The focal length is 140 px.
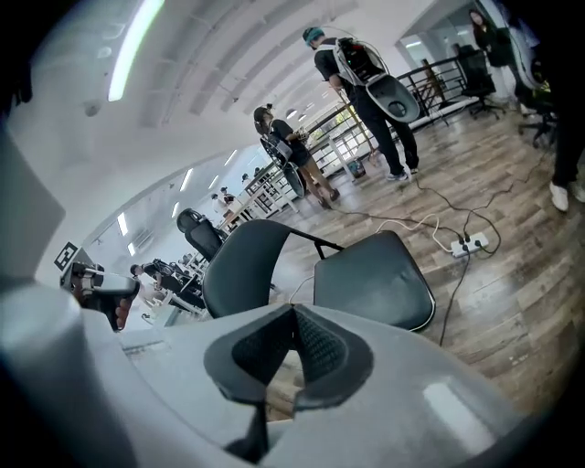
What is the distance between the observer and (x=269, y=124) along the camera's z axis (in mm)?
1385

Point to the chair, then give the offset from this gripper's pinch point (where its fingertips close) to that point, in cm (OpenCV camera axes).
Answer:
[371,280], offset (25.7, 9.5, 29.6)

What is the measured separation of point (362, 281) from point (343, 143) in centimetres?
297.7

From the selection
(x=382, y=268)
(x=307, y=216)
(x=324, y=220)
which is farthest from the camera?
(x=307, y=216)

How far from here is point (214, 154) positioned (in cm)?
278.1

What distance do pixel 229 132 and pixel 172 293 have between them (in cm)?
454.4

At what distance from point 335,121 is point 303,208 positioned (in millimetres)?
1975

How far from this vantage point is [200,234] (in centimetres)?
104.4

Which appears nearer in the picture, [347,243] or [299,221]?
[347,243]

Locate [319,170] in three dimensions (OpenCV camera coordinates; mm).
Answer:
(328, -857, 1713)

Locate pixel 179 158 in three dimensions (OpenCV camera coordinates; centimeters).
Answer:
(-227.8, -151.2, 203.6)

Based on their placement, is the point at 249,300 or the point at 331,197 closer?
the point at 249,300

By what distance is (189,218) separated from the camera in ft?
3.348

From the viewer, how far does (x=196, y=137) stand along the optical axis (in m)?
2.463

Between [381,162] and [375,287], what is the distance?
2.160 m

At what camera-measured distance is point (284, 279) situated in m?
1.402

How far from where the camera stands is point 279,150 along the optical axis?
4.788 feet

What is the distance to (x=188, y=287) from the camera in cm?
95.4
